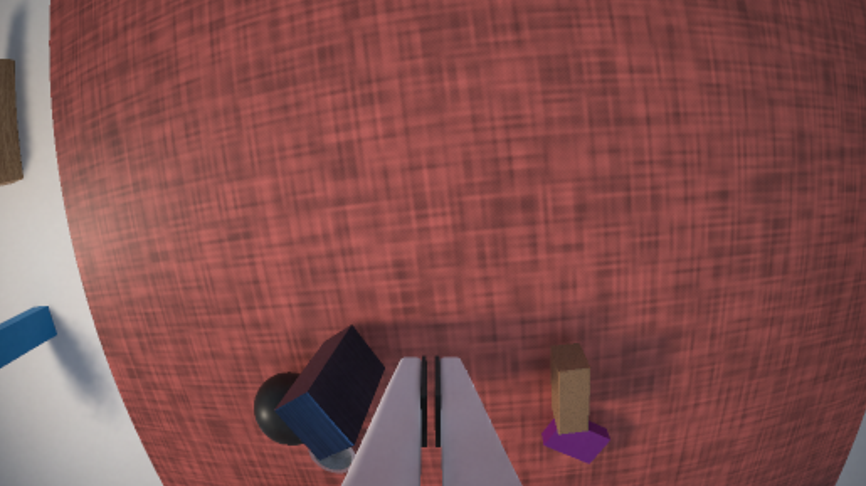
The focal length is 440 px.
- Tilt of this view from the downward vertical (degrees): 14
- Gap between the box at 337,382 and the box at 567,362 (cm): 12.2
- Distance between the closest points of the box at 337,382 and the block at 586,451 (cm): 13.5
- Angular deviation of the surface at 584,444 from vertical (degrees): 90
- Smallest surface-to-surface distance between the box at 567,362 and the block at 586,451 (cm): 0.4
